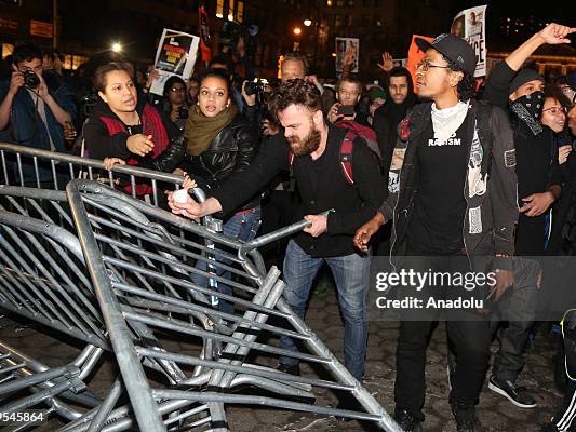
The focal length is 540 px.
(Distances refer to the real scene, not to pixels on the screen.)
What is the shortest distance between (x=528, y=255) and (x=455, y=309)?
53.1 inches

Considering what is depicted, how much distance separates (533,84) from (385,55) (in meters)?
3.95

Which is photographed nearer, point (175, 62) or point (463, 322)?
point (463, 322)

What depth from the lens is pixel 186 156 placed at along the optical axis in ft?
16.5

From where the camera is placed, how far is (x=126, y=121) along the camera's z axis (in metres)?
4.83

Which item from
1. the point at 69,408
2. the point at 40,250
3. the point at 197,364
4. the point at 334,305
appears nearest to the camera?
the point at 197,364

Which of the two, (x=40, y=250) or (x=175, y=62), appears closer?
(x=40, y=250)

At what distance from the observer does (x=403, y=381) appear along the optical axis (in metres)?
3.81

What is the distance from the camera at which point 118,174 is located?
15.5 feet

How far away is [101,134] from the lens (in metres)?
4.64

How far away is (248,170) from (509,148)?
181 cm

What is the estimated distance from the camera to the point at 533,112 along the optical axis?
456 cm

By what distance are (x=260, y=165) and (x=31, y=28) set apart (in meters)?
35.5

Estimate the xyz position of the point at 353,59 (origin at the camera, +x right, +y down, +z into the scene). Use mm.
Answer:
(1271, -3010, 10468)

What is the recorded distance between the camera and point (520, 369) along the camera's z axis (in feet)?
14.9

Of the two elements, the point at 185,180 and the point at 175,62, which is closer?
the point at 185,180

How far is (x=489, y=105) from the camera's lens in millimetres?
3470

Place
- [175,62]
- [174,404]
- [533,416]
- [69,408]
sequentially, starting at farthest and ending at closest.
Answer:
[175,62]
[533,416]
[69,408]
[174,404]

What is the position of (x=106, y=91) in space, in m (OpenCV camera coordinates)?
(-1.55, -1.07, 4.71)

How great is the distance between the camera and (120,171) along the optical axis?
3.63 meters

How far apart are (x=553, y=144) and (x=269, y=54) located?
2612 inches

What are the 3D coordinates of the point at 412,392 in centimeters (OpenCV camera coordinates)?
(87, 124, 381)

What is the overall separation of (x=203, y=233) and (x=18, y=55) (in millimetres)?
5113
